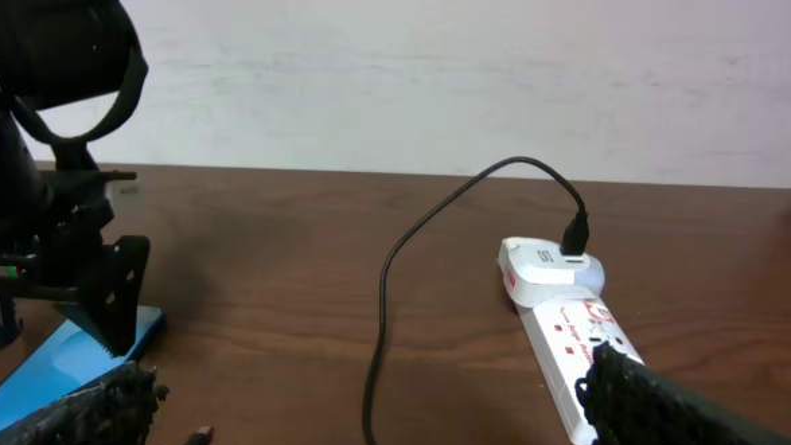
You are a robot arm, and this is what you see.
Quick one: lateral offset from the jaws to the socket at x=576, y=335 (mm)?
right: 150

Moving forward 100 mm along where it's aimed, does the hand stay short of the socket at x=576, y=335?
yes

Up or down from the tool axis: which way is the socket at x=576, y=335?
down

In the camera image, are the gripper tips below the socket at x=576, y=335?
yes

